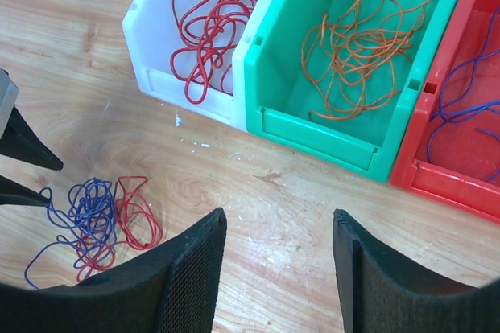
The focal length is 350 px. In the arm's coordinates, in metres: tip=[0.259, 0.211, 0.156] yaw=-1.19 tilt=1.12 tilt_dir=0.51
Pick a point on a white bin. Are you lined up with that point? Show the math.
White bin: at (150, 34)
Spot straight below the gripper: (330, 237)
Gap right in the picture ≈ -0.143 m
Gap up in the picture ≈ 0.171 m
Picture right, in the arm's axes = (cos(yaw), sin(yaw)) = (cos(-1.19), sin(-1.19)) = (0.372, -0.928)
Picture up, in the arm's axes = (-sin(yaw), cos(yaw)) = (0.928, 0.372)
Move = gap right × picture right + gap up × picture up = -0.143 × (0.372, -0.928) + 0.171 × (0.928, 0.372) = (0.105, 0.196) m
New position = tip + move = (0.259, 0.211) + (0.105, 0.196) = (0.364, 0.407) m
Distance to move = √(0.105² + 0.196²) = 0.222 m
Lined up (within 0.02 m)? 0.222 ≥ 0.02, so no
